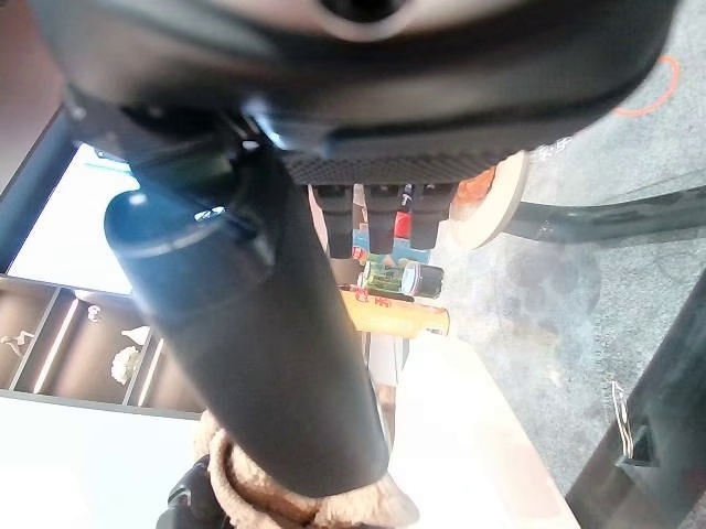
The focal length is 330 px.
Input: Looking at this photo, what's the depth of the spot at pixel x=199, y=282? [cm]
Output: Roughly 6.1 cm
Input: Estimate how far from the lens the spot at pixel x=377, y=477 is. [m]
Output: Roughly 0.137 m
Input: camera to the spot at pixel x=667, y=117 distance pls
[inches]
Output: Roughly 24.0 in
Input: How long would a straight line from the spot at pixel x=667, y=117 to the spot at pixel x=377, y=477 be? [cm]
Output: Roughly 83.2 cm
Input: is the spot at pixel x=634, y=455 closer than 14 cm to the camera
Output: No
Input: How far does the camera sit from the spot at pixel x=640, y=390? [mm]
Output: Roughly 256 mm
